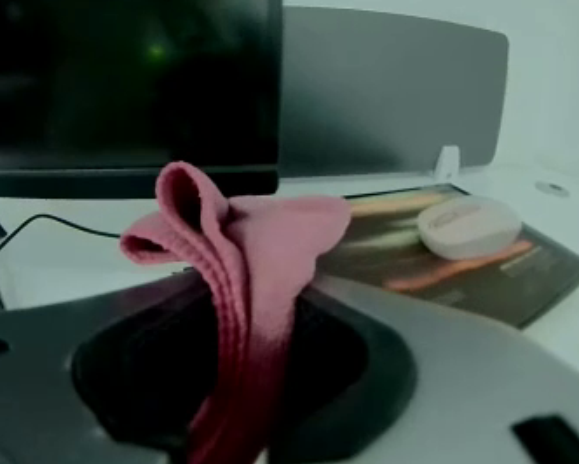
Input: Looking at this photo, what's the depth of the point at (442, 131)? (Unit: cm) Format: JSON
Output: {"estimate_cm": 43.1}
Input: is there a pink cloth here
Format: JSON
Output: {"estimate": true}
